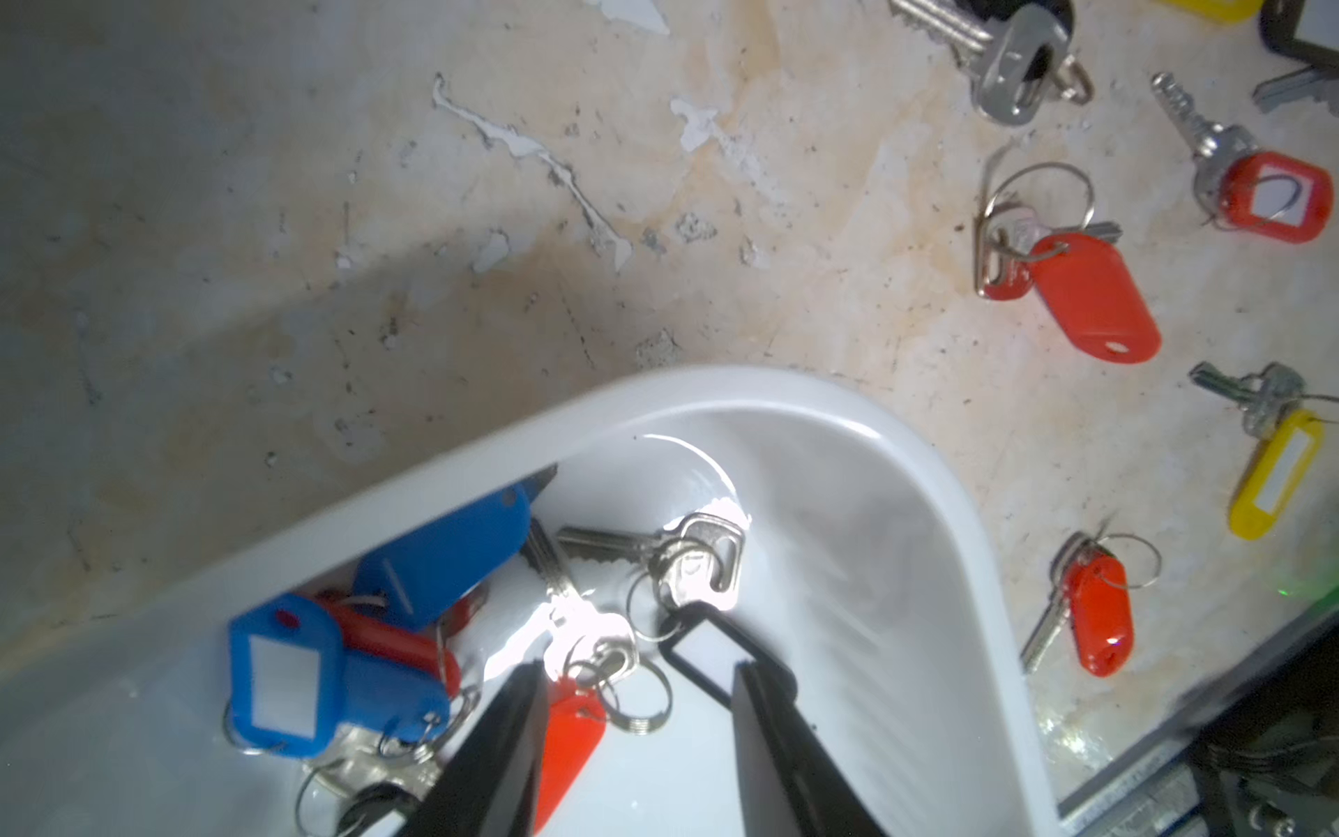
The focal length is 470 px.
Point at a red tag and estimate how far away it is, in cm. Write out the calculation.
Position in the image: (1085, 283)
Endpoints: (1058, 234), (1127, 362)
Span in the image = sqrt((1127 - 1058)^2 + (362 - 234)^2) = 145 px
Physical span: about 4.4 cm
Depth = focal length * physical span / span in the image = 470 * 4.4 / 145 = 14.3 cm
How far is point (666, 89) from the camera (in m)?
0.114
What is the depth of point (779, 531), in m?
0.136
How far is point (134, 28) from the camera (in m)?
0.093
